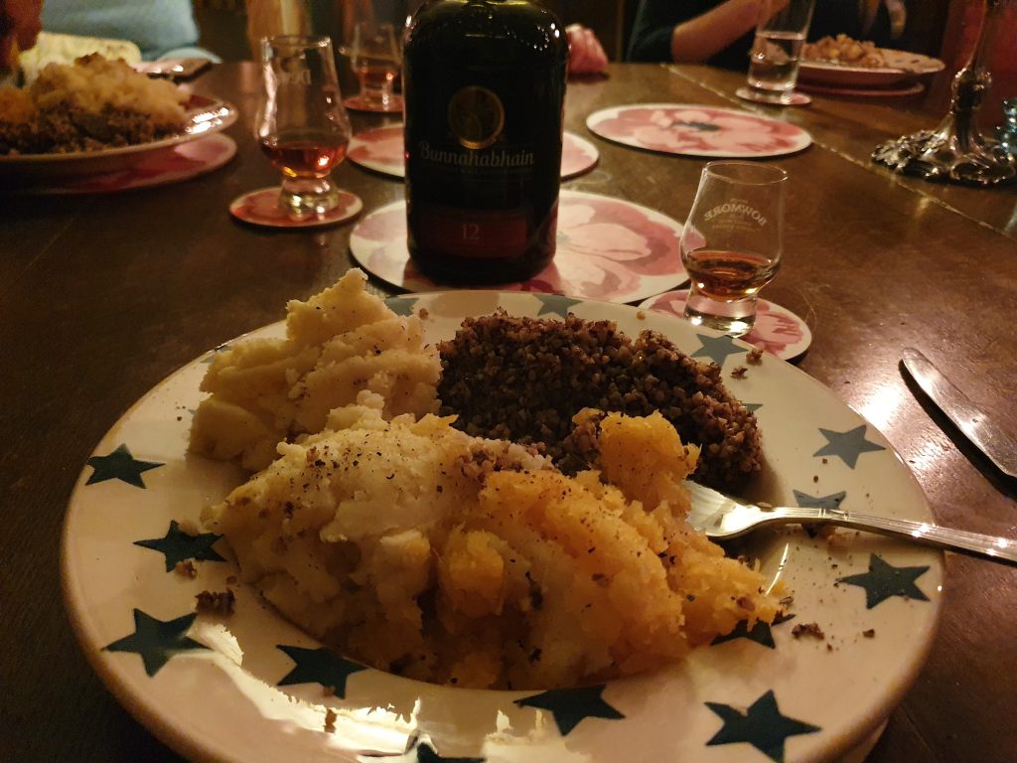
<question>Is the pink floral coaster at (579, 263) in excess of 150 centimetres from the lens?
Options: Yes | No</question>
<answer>No</answer>
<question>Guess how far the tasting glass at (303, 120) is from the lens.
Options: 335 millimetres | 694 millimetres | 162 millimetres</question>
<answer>694 millimetres</answer>
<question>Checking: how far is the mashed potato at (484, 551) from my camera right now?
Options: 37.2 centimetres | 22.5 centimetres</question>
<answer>37.2 centimetres</answer>
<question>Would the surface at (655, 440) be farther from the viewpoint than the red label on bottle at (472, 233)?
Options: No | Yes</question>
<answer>No</answer>
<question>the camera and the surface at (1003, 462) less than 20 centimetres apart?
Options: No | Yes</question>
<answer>No</answer>
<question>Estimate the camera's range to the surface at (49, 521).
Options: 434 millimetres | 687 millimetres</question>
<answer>434 millimetres</answer>
